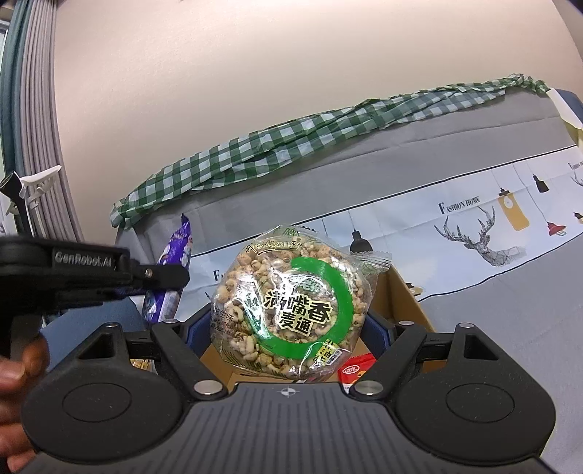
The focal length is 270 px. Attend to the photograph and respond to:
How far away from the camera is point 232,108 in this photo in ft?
2.607

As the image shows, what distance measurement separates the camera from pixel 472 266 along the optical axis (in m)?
0.498

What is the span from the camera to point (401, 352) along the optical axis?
7.3cm

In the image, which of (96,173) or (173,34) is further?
(96,173)

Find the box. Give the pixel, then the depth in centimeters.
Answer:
[400, 291], 32.9 centimeters

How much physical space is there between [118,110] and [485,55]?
4.739 ft

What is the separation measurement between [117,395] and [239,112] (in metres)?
0.887

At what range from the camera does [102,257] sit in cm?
11.7

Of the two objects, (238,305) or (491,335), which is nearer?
(238,305)

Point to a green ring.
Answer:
(291, 302)

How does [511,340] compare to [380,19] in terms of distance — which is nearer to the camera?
[511,340]

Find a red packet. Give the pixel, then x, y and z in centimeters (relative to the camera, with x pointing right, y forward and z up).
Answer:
(355, 367), at (8.8, 32.4, -16.0)

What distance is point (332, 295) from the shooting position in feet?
0.364

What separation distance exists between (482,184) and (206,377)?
2.558ft

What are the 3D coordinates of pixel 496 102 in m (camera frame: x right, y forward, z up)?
(0.662, 0.587, 0.453)

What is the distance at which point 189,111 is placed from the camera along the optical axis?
808 millimetres

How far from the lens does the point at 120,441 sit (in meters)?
0.034

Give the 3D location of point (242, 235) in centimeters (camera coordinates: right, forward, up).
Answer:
(-11.7, 69.6, 2.4)

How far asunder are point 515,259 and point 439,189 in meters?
0.266

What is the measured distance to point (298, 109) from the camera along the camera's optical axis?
776 mm
